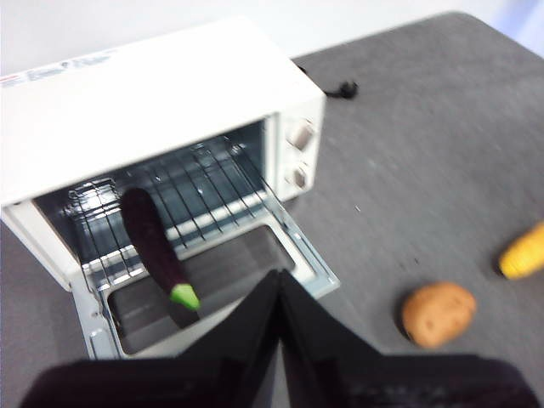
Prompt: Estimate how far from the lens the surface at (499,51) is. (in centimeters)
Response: 90 centimetres

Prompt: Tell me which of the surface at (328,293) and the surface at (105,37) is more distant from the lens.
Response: The surface at (105,37)

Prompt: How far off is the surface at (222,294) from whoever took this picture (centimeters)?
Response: 52 centimetres

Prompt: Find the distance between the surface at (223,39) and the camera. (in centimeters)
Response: 53 centimetres

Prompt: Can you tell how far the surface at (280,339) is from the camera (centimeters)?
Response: 13 centimetres

